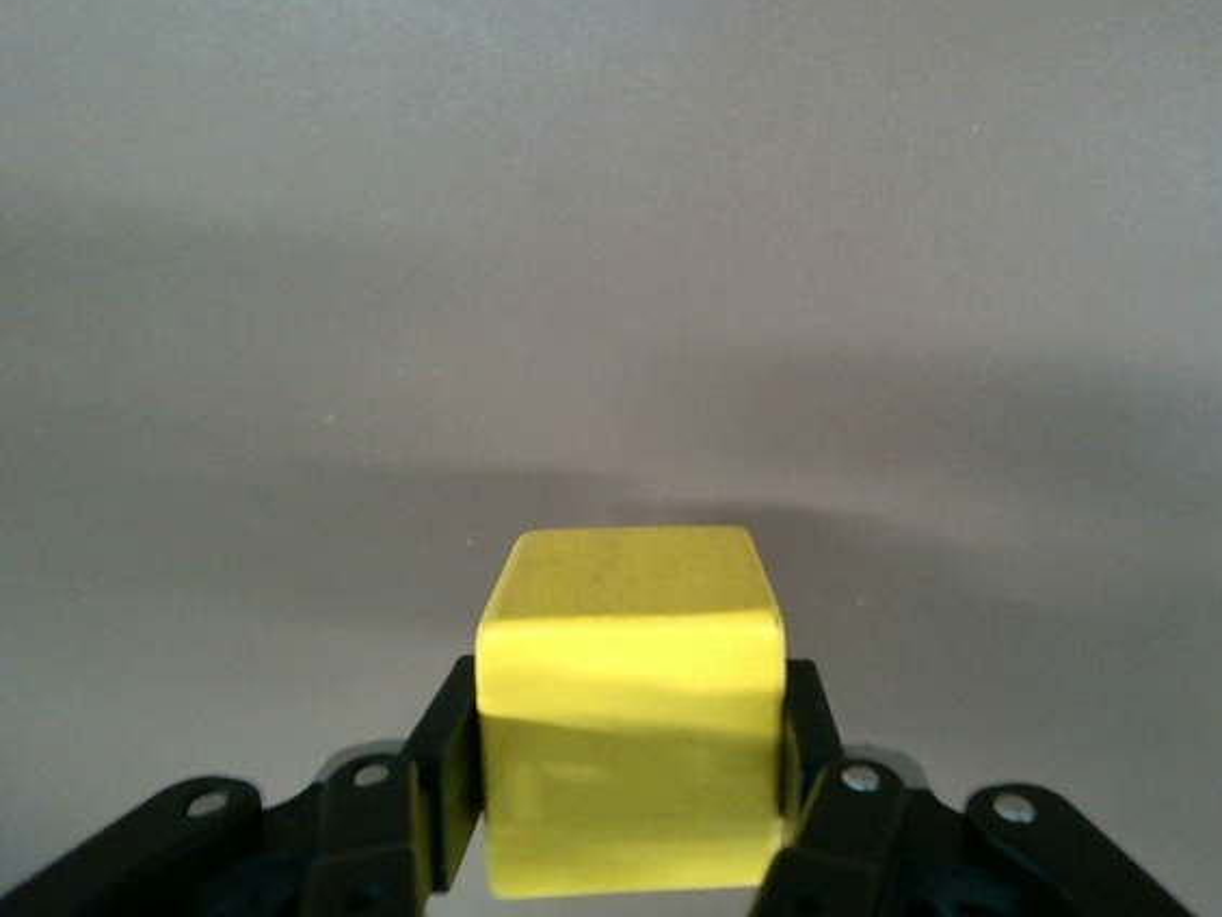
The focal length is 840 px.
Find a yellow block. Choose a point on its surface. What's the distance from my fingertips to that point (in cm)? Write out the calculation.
Where the fingertips would meet: at (642, 706), depth ≈ 16.4 cm
Yellow block: at (632, 656), depth ≈ 13.2 cm
Forward = object depth − fingertip depth = 13.2 − 16.4 = -3.2 cm
Right of the fingertips ≈ 0.1 cm
Down from the fingertips ≈ -1.9 cm
Distance = √(forward² + right² + down²) = √((-3.2)² + 0.1² + (-1.9)²) = 3.7 cm
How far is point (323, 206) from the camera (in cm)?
22.1
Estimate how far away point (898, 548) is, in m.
0.24
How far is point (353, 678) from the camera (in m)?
0.26
